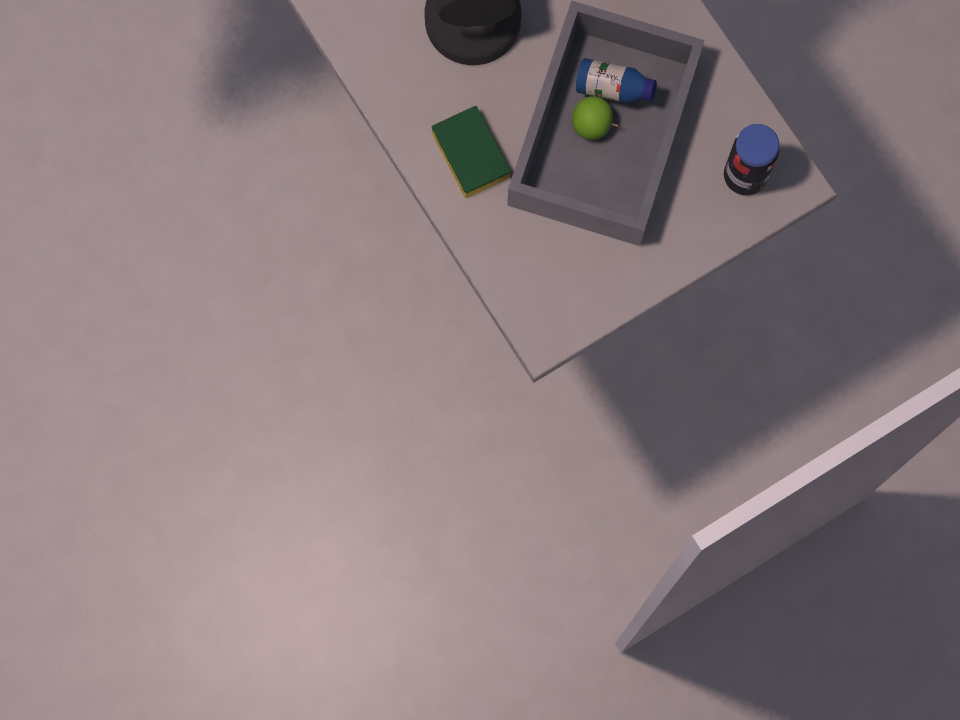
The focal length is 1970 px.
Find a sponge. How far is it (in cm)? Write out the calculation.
Location: (471, 151)
Edges: (452, 116), (489, 187)
Apparent size = √((489 - 452)² + (187 - 116)²) = 80 px
Actual size ≈ 11.9 cm
Distance from the camera = focal length × actual size / apparent size = 1970 × 11.9 / 80 = 293.0 cm
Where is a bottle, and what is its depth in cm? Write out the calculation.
Location: (613, 82)
Edges: (577, 74), (655, 90)
Apparent size = √((655 - 577)² + (90 - 74)²) = 80 px
Actual size ≈ 11.4 cm
Distance from the camera = focal length × actual size / apparent size = 1970 × 11.4 / 80 = 280.7 cm
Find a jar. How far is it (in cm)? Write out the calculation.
Location: (751, 159)
Edges: (731, 151), (772, 167)
Apparent size = √((772 - 731)² + (167 - 151)²) = 44 px
Actual size ≈ 6.1 cm
Distance from the camera = focal length × actual size / apparent size = 1970 × 6.1 / 44 = 273.1 cm
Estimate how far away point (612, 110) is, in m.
2.871
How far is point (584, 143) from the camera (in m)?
2.859
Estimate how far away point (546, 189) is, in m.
2.843
